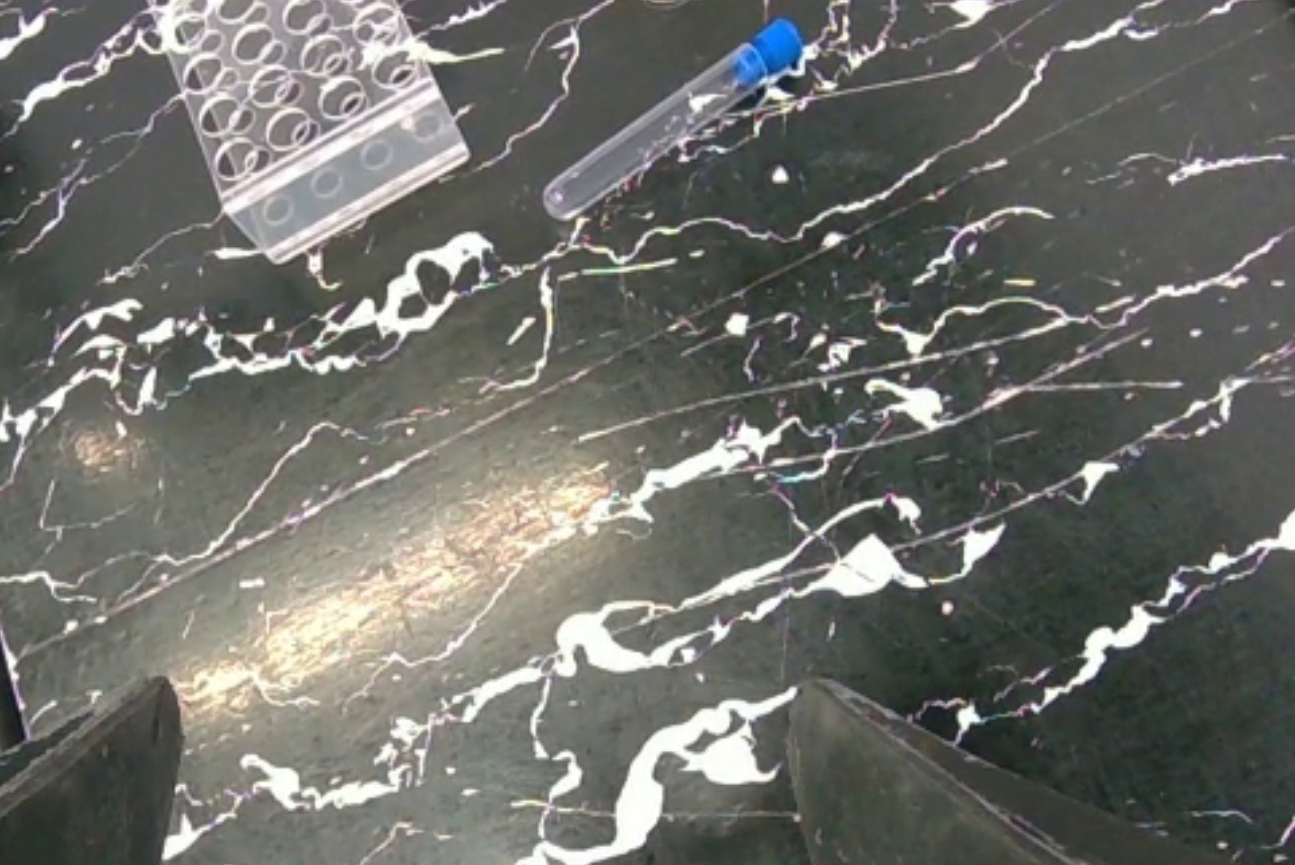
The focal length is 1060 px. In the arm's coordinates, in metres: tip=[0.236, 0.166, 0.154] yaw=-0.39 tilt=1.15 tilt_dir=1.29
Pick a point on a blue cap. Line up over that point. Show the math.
Blue cap: at (771, 55)
Spot straight below the gripper: (621, 775)
Error right in the picture ~ 0.056 m
Error up in the picture ~ 0.207 m
Picture right, in the arm's axes = (cos(yaw), sin(yaw)) = (cos(-0.39), sin(-0.39)) = (0.925, -0.380)
Picture up, in the arm's axes = (-sin(yaw), cos(yaw)) = (0.380, 0.925)
Move = error right * picture right + error up * picture up = 0.056 * (0.925, -0.380) + 0.207 * (0.380, 0.925) = (0.130, 0.170) m
Goal = tip + move = (0.236, 0.166) + (0.130, 0.170) = (0.366, 0.336) m
Distance to move = sqrt(0.130**2 + 0.170**2) = 0.214 m
Already lined up (within 0.02 m)? 0.214 >= 0.02, so no
